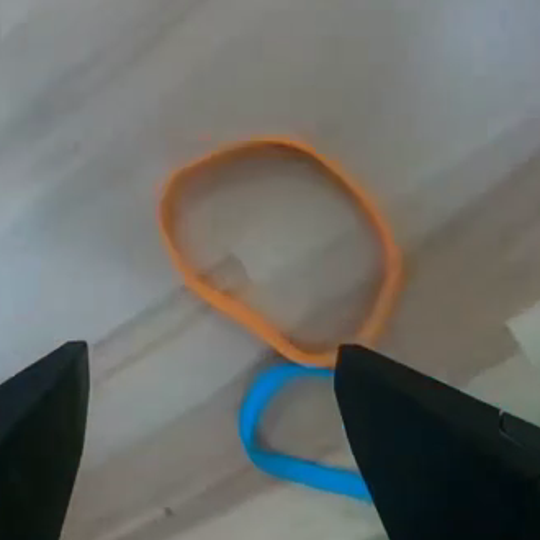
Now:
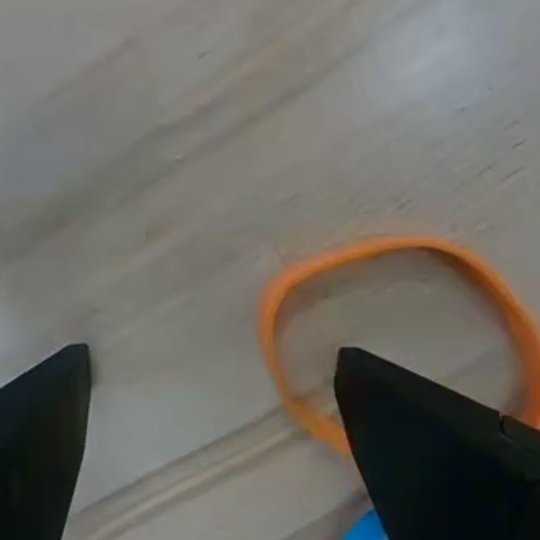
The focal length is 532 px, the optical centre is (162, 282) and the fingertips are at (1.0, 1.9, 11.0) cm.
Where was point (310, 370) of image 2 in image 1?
[207, 251]
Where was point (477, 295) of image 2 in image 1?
[325, 184]
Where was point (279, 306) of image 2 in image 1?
[170, 203]
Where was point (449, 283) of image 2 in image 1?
[301, 175]
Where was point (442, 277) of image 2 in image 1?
[294, 170]
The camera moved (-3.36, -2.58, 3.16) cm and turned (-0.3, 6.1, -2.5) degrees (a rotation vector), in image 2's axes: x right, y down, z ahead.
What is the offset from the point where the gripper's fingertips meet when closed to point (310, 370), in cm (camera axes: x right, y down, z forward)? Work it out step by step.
Same point in image 1: (207, 251)
Lens distortion: small
Without the rotation = (207, 251) rotated by (0.3, -6.1, 2.5) degrees = (152, 249)
Shift in x = 152 − 310 = -158 px
Pixels from centre = 152 − 162 = -10 px
Depth = (focal length × move right − pixels from centre × move ahead) ÷ shift = (532 × (-3.36) − (-10) × 3.16) ÷ (-158) = (-1787.52 − (-31.6)) ÷ (-158) = -1755.92 ÷ (-158) = 11.1 cm
Right of the camera = (x − centre x) × depth ÷ focal length = (310 − 162) × 11.1 ÷ 532 = 3.1 cm
Down from the camera = (y − centre y) × depth ÷ focal length = (370 − 282) × 11.1 ÷ 532 = 1.8 cm
Offset = (right, down, depth) − fingertips = (3.1, 1.8, 11.1) − (1.0, 1.9, 11.0) = (2.1, -0.1, 0.1) cm
Between the fingers? maybe
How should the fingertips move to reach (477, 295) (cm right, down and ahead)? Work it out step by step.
Same point in image 1: (325, 184)
Lens distortion: small
Without the rotation = (325, 184) rotated by (0.3, -6.1, 2.5) degrees = (269, 190)
Shift in x = 269 − 477 = -208 px
Pixels from centre = 269 − 162 = 107 px
Depth = (focal length × move right − pixels from centre × move ahead) ÷ shift = (532 × (-3.36) − 107 × 3.16) ÷ (-208) = (-1787.52 − 338.12) ÷ (-208) = -2125.64 ÷ (-208) = 10.2 cm
Right of the camera = (x − centre x) × depth ÷ focal length = (477 − 162) × 10.2 ÷ 532 = 6.0 cm
Down from the camera = (y − centre y) × depth ÷ focal length = (295 − 282) × 10.2 ÷ 532 = 0.2 cm
Offset = (right, down, depth) − fingertips = (6.0, 0.2, 10.2) − (1.0, 1.9, 11.0) = (5.0, -1.7, -0.8) cm
Between the fingers? no
